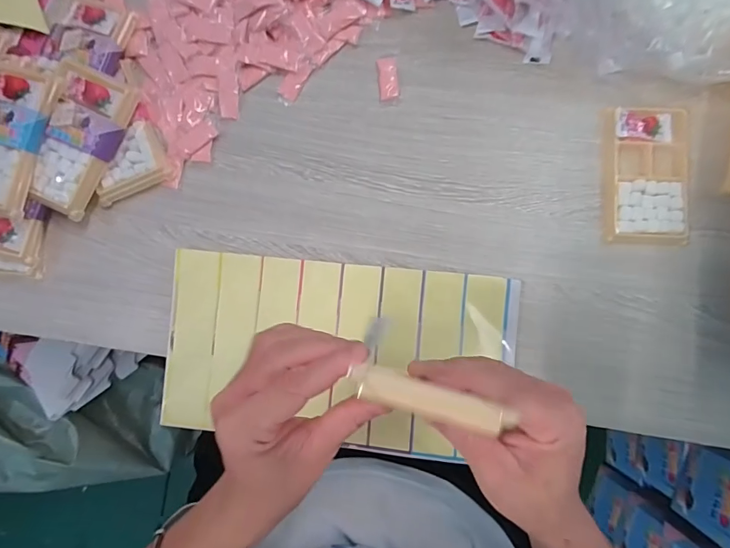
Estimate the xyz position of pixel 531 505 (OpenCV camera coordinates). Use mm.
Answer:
(92, 127, 224)

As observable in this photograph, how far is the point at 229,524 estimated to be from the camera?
0.811 feet

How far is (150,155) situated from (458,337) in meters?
0.353

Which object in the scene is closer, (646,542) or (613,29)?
(613,29)

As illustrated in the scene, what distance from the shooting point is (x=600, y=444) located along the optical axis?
1.003 metres

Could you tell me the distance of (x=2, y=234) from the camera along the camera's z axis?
397mm

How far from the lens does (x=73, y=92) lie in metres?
0.387

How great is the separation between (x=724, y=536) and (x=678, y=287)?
522 mm

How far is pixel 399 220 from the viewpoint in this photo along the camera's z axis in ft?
1.349

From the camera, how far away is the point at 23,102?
0.377 metres

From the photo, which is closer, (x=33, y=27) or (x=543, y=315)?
(x=543, y=315)

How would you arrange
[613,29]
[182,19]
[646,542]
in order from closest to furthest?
1. [613,29]
2. [182,19]
3. [646,542]

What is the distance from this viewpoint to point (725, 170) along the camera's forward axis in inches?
15.73

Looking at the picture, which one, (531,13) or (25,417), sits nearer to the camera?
(531,13)

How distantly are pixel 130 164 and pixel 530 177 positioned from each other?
39.9 cm

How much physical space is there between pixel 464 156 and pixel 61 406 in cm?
79.9

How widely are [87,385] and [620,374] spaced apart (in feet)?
2.751

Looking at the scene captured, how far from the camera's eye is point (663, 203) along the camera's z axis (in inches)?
15.52

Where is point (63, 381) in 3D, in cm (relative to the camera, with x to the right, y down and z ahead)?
(-51.1, 18.2, 69.6)

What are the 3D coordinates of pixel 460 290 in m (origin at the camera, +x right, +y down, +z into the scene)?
(0.093, 0.016, 0.394)

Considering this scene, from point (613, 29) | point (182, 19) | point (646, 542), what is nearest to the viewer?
point (613, 29)

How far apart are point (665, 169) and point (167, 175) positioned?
19.34 inches

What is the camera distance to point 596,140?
40.8 centimetres
